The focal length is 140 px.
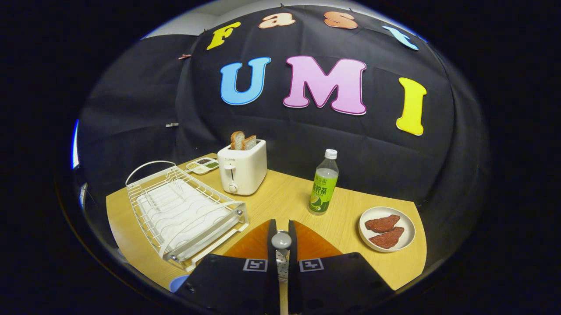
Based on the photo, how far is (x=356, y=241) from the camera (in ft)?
0.94

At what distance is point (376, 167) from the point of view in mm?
552

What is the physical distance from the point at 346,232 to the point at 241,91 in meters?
0.81

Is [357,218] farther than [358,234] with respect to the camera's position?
Yes

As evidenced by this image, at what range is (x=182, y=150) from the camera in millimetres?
884

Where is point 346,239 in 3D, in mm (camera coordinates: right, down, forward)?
(161, 229, 300)

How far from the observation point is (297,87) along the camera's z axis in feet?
1.75

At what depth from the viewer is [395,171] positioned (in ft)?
1.72

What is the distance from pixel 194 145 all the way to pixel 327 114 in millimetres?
908

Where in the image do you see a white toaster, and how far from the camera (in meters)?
(242, 168), 0.420 meters

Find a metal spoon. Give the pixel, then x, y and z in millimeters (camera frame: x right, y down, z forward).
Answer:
(281, 240), at (-3, 68, 95)

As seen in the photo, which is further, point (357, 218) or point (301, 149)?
point (301, 149)

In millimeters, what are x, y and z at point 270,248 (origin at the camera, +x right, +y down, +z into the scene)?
(-10, 71, 87)

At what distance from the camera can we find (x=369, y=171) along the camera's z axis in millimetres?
569

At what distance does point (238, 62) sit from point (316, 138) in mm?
642

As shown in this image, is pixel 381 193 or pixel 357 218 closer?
pixel 357 218

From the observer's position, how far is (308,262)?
6.5cm

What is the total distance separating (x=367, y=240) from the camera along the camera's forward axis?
25.9cm

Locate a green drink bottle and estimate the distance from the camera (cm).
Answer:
(323,183), 35.3 cm

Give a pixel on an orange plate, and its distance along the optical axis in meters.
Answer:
(315,245), 0.089 meters

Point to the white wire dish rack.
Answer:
[184,210]

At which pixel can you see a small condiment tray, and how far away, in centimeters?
(202, 165), 64.0 centimeters

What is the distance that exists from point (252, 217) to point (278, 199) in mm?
119
